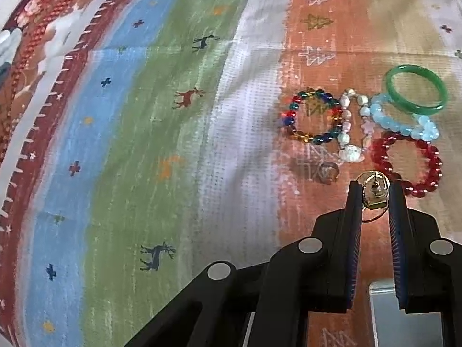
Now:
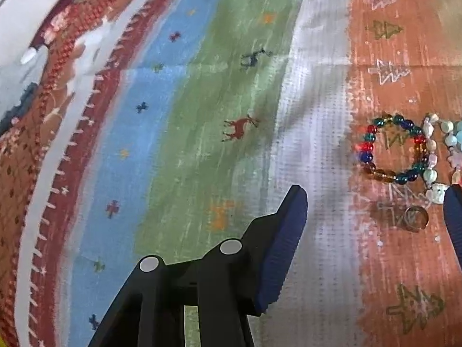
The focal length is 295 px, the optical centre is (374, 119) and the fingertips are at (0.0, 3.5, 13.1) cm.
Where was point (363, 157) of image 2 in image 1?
[287, 122]
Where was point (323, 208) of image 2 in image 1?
[251, 162]
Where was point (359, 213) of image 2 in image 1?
[280, 166]
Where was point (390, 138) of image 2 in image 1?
[312, 108]
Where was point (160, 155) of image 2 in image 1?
[119, 122]
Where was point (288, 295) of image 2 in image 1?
[216, 233]
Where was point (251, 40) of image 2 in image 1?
[202, 28]
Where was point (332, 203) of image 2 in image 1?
[258, 159]
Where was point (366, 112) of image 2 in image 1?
[293, 87]
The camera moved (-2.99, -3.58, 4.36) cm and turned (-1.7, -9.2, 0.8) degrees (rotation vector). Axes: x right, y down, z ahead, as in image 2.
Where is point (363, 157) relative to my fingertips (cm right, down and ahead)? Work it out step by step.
Same point in image 1: (287, 122)
Lens distortion: small
Without the rotation = (287, 122) rotated by (1.7, 9.2, -0.8) degrees = (337, 114)
Disparity in y = 114 - 157 = -43 px
Pixels from centre = 114 - 119 = -5 px
Depth = (focal length * move down - pixels from centre * move ahead) / disparity = (295 * (-3.58) - (-5) * 4.36) / (-43) = (-1056.1 - (-21.8)) / (-43) = -1034.3 / (-43) = 24.1 cm
Right of the camera = (x - centre x) * depth / focal length = (363 - 374) * 24.1 / 295 = -0.9 cm
Down from the camera = (y - centre y) * depth / focal length = (157 - 119) * 24.1 / 295 = 3.1 cm
Offset = (right, down, depth) - fingertips = (-0.9, 3.1, 24.1) - (0.0, 3.5, 13.1) = (-0.9, -0.4, 11.0) cm
Between the fingers? no
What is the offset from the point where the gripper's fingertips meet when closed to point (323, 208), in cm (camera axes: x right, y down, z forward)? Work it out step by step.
Same point in image 1: (251, 162)
Lens distortion: small
Without the rotation = (251, 162) rotated by (1.7, 9.2, -0.8) degrees = (304, 152)
Disparity in y = 152 - 208 = -56 px
Pixels from centre = 152 - 119 = 33 px
Depth = (focal length * move down - pixels from centre * move ahead) / disparity = (295 * (-3.58) - 33 * 4.36) / (-56) = (-1056.1 - 143.88) / (-56) = -1199.98 / (-56) = 21.4 cm
Right of the camera ≈ -3.9 cm
Down from the camera ≈ 6.7 cm
Offset = (right, down, depth) - fingertips = (-3.9, 6.7, 21.4) - (0.0, 3.5, 13.1) = (-3.9, 3.2, 8.3) cm
Between the fingers? no
